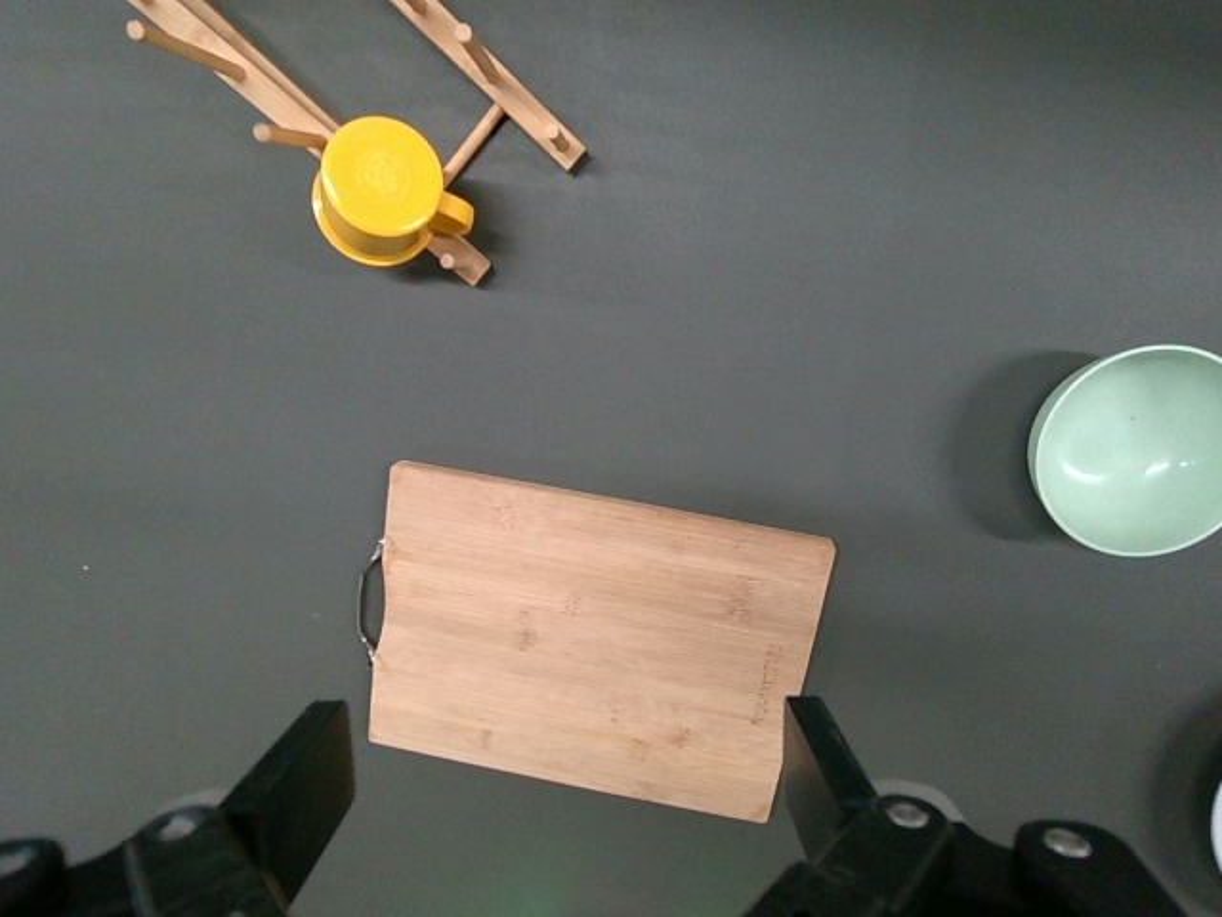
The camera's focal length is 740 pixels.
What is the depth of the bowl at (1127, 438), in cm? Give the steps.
Real span: about 13.1 cm
Edge pixels: (1124, 352), (1124, 554)
Span in pixels = 554 - 352 = 202 px
Distance = focal length * real span / span in pixels = 740 * 13.1 / 202 = 48.0 cm
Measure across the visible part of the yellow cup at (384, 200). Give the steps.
Real span: about 9.1 cm
Edge pixels: (338, 131), (419, 253)
Span in pixels = sqrt((419 - 338)^2 + (253 - 131)^2) = 146 px
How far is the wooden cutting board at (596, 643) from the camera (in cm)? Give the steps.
Real span: about 32.4 cm
Edge pixels: (386, 604), (803, 682)
Span in pixels = sqrt((803 - 386)^2 + (682 - 604)^2) = 424 px
Distance = focal length * real span / span in pixels = 740 * 32.4 / 424 = 56.5 cm
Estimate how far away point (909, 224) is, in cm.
49.0
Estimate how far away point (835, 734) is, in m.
0.13
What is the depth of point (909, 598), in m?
0.55
